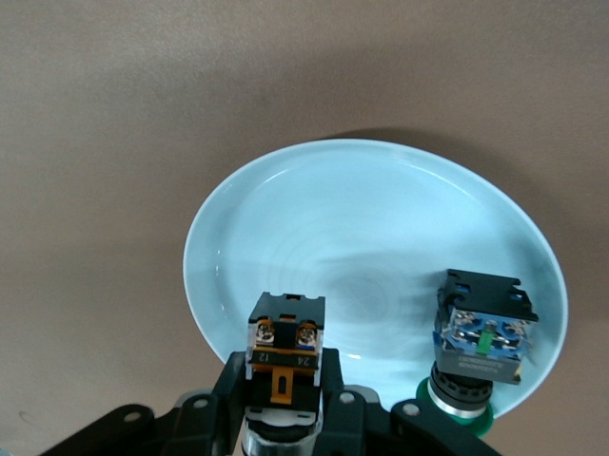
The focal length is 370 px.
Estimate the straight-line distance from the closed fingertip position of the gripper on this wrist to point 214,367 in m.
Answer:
0.12

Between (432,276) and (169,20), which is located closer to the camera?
(169,20)

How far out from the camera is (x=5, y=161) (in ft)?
0.71

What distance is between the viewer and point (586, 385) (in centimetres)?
18.7

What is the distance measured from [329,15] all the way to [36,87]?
155 millimetres

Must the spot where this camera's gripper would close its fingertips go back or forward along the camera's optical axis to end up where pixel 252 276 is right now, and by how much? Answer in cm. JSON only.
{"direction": "forward", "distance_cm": 4.2}

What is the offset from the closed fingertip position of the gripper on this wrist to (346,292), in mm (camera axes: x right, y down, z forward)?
(31, -30, 31)

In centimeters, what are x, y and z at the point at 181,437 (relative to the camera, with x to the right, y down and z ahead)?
(-3.2, 5.3, 9.3)

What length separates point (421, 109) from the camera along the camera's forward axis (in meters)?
0.14

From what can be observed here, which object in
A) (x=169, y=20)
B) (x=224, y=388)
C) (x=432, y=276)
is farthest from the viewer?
(x=432, y=276)

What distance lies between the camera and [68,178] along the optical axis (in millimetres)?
211

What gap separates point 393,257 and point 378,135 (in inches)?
2.33

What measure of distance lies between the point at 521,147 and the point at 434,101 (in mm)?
38

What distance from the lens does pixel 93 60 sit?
17.1cm

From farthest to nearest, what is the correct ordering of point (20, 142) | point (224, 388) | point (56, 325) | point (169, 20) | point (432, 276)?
point (56, 325) → point (20, 142) → point (432, 276) → point (169, 20) → point (224, 388)

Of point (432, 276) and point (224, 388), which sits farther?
point (432, 276)

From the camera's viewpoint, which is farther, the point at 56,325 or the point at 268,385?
the point at 56,325

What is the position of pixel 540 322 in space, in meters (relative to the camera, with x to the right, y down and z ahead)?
(0.105, 0.041, 0.165)

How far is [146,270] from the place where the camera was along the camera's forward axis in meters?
0.23

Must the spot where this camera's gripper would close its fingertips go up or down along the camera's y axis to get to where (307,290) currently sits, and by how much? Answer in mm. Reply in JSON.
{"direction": "up", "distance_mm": 31}

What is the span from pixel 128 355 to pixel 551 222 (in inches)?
11.47

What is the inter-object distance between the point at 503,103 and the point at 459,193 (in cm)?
3.7

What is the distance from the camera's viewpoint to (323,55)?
144 mm

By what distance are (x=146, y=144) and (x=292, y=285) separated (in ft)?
0.35

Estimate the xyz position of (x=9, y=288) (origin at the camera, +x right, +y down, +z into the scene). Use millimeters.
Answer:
(-230, 43, 282)

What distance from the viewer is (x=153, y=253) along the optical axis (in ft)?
0.73

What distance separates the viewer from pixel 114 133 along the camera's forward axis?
18.8cm
